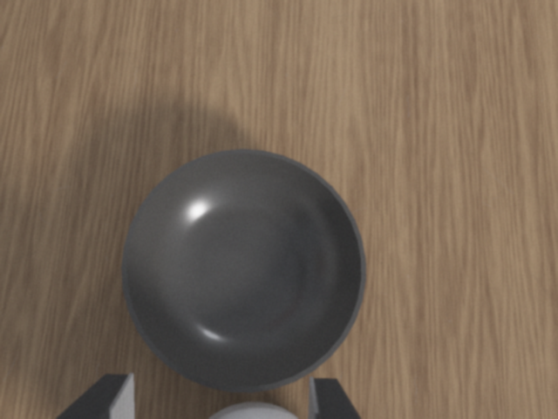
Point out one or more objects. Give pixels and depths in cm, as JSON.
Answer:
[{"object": "bowl", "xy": [243, 271], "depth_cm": 33.0}]

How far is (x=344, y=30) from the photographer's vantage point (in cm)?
38.9

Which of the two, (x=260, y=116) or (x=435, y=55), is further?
(x=435, y=55)

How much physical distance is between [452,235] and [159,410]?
22.5 cm

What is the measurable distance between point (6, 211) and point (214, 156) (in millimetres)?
139

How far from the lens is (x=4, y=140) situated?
0.34 metres

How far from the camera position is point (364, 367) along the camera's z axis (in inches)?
12.86

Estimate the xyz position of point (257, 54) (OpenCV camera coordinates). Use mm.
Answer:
(-16, -114, 376)

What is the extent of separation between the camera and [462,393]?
330 millimetres

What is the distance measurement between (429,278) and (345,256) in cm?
7.0

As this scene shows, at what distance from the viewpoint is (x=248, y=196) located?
33.6cm

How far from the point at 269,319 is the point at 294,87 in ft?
0.55

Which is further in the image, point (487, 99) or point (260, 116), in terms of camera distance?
point (487, 99)

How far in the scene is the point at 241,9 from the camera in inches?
15.11

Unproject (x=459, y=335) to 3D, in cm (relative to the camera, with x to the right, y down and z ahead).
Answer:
(12.0, 8.4, 33.9)

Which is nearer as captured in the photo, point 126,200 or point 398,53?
point 126,200

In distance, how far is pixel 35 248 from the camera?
322 millimetres

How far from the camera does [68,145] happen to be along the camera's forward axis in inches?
13.45
